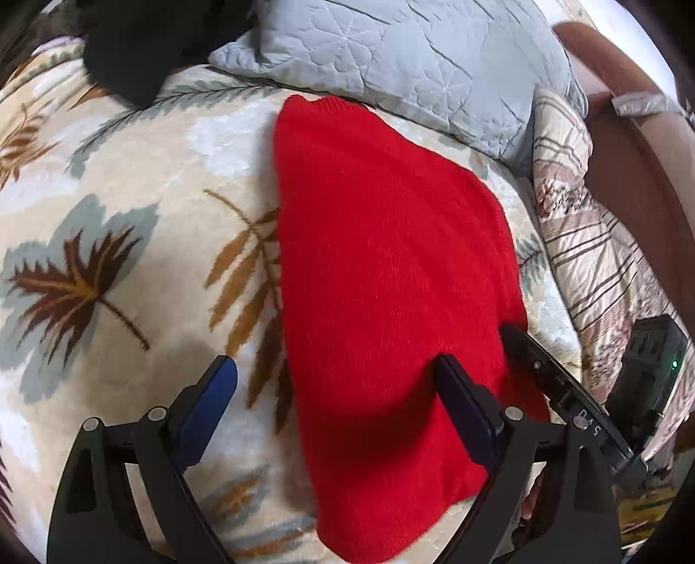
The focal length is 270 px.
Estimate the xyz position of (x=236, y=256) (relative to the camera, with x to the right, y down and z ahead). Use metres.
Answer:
(-0.059, -0.017, 0.153)

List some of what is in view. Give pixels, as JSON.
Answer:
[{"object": "dark garment", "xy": [126, 65]}, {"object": "grey quilted pillow", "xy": [391, 57]}, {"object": "striped quilt", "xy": [599, 243]}]

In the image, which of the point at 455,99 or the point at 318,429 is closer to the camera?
the point at 318,429

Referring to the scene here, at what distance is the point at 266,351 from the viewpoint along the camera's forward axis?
5.53 inches

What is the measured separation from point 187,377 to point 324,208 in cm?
11.2

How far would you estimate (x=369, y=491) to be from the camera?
0.084m

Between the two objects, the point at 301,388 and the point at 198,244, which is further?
the point at 198,244

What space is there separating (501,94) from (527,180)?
17.9cm

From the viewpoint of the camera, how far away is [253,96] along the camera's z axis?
20.6 centimetres

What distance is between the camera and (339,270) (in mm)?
114

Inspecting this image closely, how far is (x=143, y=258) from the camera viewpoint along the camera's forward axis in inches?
5.10

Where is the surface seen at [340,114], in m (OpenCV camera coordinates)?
(0.004, -0.123, 0.165)

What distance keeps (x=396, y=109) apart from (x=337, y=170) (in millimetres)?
209

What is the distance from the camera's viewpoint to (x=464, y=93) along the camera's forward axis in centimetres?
24.5

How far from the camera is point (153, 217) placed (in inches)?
5.47

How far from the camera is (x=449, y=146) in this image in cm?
29.9

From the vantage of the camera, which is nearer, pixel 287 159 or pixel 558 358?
pixel 287 159

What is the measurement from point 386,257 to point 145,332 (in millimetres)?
131
